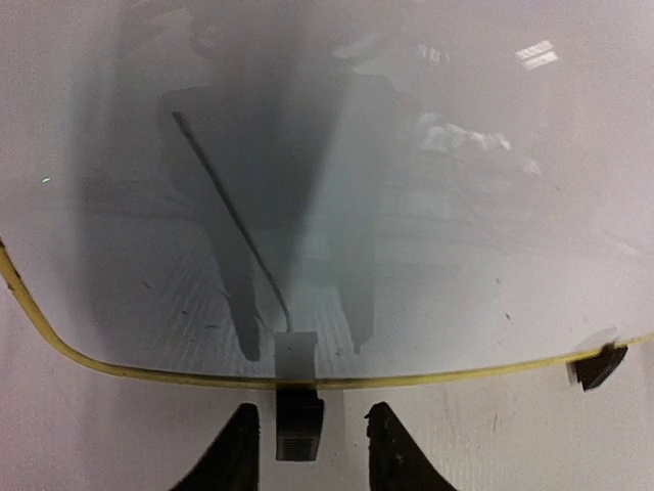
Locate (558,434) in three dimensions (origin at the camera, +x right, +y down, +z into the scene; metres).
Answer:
(0.125, 0.102, 0.132)

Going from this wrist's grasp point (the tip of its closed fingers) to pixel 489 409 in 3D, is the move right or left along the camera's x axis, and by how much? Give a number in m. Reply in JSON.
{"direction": "right", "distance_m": 0.077}

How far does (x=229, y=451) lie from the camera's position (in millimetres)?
67

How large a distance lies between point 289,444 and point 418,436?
6.1 centimetres

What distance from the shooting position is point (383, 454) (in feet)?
0.24

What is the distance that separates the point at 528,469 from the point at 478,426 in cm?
4.3

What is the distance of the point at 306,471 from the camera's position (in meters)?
0.11

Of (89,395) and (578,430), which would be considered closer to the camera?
(89,395)

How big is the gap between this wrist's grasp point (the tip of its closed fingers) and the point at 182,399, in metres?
0.05

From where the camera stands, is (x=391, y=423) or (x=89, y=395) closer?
(x=391, y=423)

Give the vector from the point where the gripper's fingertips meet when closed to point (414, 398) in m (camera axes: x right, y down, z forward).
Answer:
(0.039, 0.013, 0.035)

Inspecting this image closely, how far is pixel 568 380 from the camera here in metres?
0.14

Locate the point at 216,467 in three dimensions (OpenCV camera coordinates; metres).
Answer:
(-0.021, 0.048, 0.060)

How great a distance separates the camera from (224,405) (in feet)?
0.38

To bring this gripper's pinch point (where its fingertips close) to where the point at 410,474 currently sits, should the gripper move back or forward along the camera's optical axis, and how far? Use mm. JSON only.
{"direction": "back", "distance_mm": 35}

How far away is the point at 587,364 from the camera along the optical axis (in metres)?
0.14

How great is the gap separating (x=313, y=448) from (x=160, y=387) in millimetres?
60

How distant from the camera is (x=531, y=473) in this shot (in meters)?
0.12

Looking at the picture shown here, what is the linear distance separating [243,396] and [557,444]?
0.16 metres

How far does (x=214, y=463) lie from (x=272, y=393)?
0.189 feet

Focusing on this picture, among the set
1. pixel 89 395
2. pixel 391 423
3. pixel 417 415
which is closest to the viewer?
pixel 391 423

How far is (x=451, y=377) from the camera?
0.437ft

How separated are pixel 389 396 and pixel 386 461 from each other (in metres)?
0.06

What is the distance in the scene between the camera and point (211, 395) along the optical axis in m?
0.12

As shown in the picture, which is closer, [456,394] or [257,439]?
[257,439]

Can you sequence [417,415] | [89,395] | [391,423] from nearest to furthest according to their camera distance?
[391,423] → [89,395] → [417,415]

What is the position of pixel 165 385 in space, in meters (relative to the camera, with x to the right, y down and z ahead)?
(-0.056, 0.054, 0.112)
